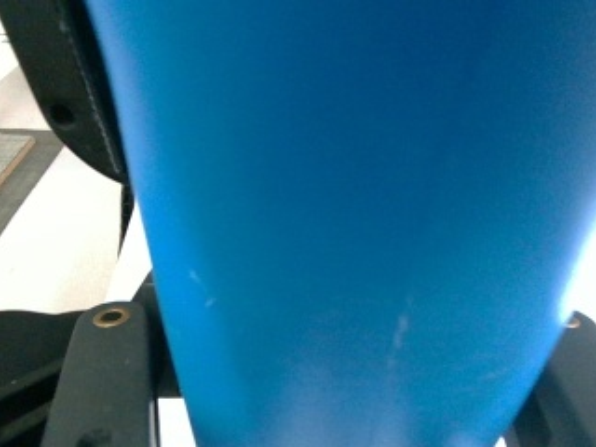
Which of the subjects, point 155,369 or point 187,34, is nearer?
point 187,34

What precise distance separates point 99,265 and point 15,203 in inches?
16.41

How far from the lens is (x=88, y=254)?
109.3 cm

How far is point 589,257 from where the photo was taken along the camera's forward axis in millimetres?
51

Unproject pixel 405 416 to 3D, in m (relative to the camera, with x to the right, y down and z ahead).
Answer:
(0.016, 0.030, 0.063)

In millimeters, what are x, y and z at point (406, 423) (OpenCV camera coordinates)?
(17, 31, 65)

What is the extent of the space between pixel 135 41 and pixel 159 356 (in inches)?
2.33

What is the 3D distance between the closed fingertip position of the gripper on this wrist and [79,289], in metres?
1.071

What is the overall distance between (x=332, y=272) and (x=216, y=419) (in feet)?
0.130

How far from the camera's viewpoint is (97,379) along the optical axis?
0.062 metres

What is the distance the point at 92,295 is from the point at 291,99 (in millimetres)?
1113

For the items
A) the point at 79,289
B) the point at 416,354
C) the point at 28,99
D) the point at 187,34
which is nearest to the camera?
the point at 187,34

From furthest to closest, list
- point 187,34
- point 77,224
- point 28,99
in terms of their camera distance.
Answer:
point 28,99 > point 77,224 > point 187,34

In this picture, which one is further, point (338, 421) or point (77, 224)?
point (77, 224)

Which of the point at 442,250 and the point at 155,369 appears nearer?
the point at 442,250

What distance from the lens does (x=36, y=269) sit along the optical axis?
104.2 centimetres

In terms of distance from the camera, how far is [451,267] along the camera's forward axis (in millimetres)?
46

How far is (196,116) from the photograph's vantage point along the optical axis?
0.124 ft

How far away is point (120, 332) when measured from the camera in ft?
0.238

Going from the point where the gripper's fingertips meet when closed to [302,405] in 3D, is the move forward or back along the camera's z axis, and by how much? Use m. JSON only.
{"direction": "back", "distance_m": 0.051}

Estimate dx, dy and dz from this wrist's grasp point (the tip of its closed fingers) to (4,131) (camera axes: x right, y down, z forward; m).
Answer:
(-1.147, -0.367, 1.385)

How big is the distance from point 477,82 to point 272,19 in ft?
0.059

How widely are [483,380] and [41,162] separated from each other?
1.635m

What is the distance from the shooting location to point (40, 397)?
0.067 m

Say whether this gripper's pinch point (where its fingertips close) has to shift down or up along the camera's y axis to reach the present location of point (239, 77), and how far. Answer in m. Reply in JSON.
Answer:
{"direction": "up", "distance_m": 0.019}

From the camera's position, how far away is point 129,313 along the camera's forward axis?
0.254ft

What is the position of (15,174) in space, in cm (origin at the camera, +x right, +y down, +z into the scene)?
(-96.8, -17.0, 131.9)
